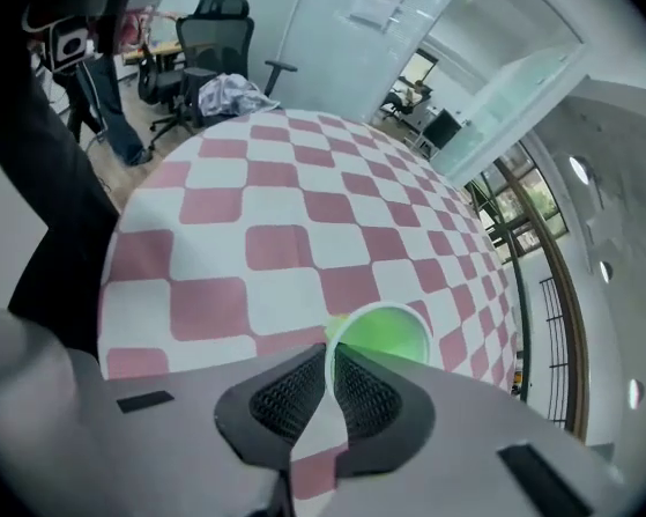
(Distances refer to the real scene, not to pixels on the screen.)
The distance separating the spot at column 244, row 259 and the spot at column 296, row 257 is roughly 62 millimeters.
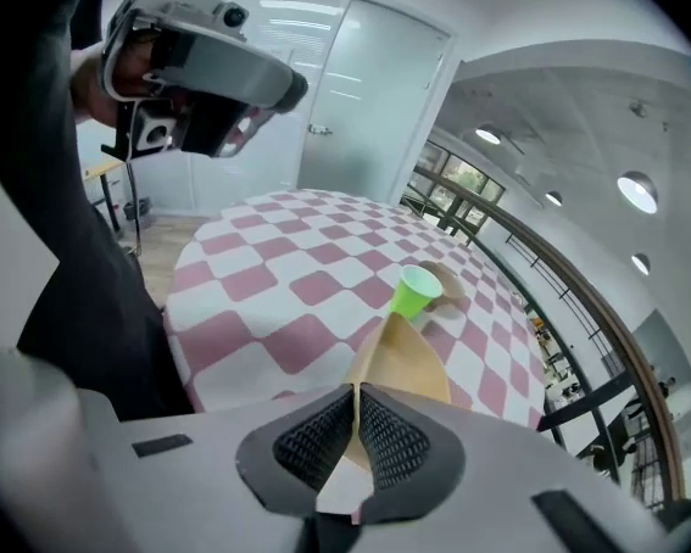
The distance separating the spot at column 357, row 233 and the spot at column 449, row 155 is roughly 5518 millimeters.
